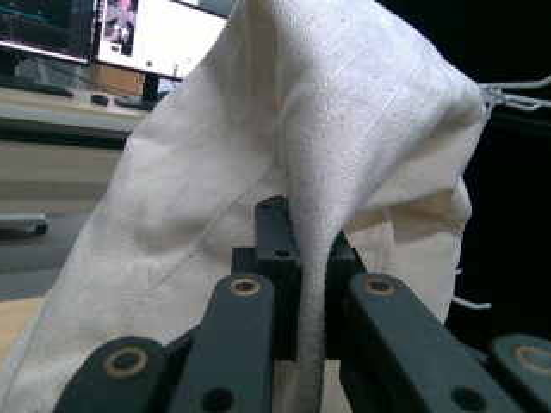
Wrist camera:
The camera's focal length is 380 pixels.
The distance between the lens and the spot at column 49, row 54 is 151 cm.
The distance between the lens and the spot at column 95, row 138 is 109 cm.
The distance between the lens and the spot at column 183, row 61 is 188 cm.
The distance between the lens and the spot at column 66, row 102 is 135 cm.
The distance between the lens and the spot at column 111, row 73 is 191 cm.
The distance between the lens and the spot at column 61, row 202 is 139 cm.
